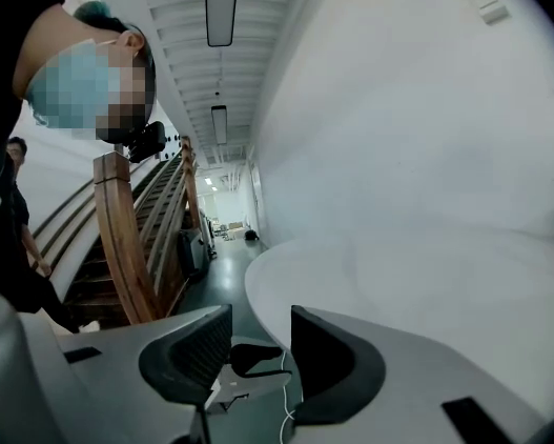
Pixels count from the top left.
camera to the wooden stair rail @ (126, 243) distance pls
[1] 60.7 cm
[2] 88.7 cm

1

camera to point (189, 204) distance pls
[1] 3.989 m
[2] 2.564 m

2

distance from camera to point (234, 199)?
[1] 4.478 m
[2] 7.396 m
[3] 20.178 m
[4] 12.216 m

1

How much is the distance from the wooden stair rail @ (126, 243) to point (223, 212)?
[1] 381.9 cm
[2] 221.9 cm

1

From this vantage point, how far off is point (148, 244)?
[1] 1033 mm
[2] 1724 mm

1

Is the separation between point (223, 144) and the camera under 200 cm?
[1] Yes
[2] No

2

